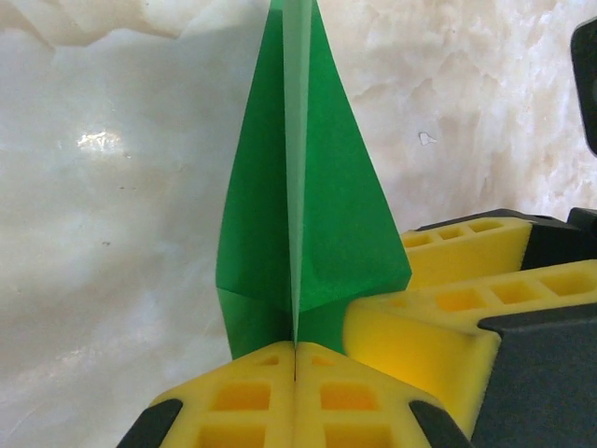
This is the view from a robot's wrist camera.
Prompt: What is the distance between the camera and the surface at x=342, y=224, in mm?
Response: 96 millimeters

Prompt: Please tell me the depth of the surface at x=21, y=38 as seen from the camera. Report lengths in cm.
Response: 9 centimeters

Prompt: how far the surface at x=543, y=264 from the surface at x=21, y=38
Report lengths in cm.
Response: 17 centimeters

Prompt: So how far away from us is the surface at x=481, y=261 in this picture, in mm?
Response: 122 millimeters

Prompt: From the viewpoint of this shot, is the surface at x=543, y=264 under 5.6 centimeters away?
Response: no

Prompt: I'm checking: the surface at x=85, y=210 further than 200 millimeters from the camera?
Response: no

